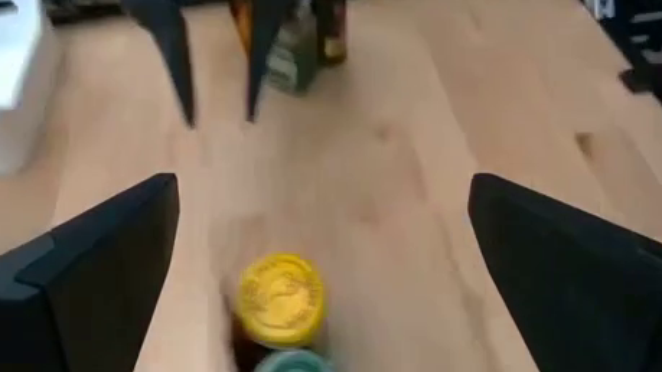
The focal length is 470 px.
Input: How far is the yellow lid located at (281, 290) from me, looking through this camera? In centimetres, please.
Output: The camera sees the yellow lid located at (281, 290) at a depth of 24.8 cm.
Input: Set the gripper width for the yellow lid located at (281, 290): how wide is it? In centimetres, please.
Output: The yellow lid located at (281, 290) has a width of 4.5 cm.
